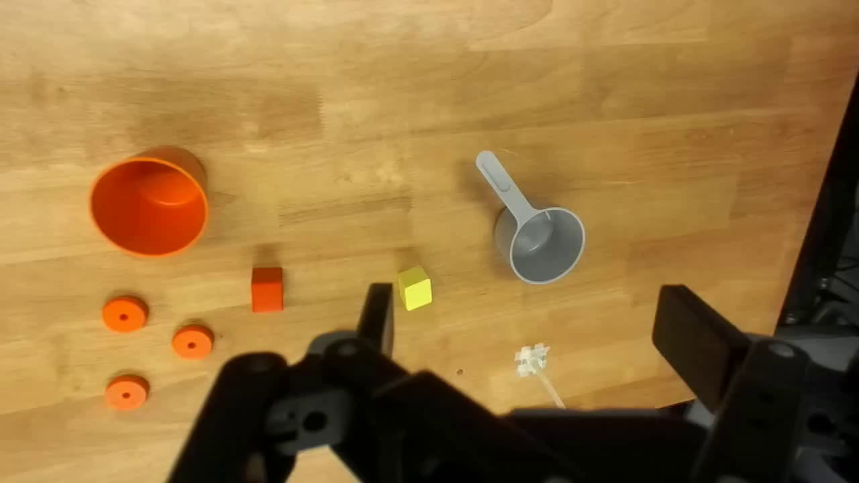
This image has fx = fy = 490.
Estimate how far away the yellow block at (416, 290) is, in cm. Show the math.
True size ≈ 4.3 cm
Edges: (409, 268), (421, 307)
Size in the image = sqrt((421 - 409)^2 + (307 - 268)^2) = 41 px
Depth = focal length * true size / size in the image = 490 * 4.3 / 41 = 51.4 cm
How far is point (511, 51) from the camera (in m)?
0.474
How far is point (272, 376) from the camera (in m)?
0.103
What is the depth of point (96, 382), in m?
0.485
